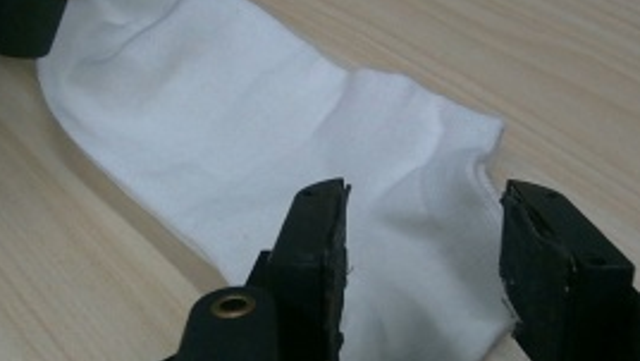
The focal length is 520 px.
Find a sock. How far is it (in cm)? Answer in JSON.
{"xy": [268, 154], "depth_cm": 16.2}
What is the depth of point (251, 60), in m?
0.180
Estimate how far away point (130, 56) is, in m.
0.177
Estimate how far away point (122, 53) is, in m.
0.178
